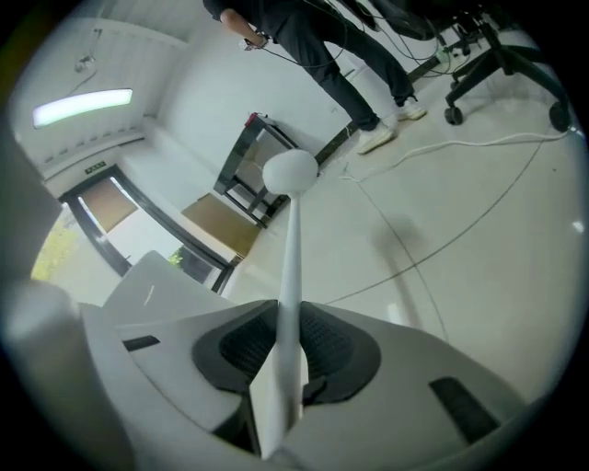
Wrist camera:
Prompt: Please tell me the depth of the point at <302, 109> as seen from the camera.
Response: approximately 131.5 centimeters

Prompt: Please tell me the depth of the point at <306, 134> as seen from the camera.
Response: approximately 149.5 centimeters

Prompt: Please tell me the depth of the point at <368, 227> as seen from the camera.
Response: approximately 37.4 centimeters

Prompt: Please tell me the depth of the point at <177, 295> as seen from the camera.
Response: approximately 46.6 centimeters

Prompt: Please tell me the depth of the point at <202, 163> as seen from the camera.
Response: approximately 177.0 centimeters

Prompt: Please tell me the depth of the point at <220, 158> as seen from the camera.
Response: approximately 180.1 centimeters

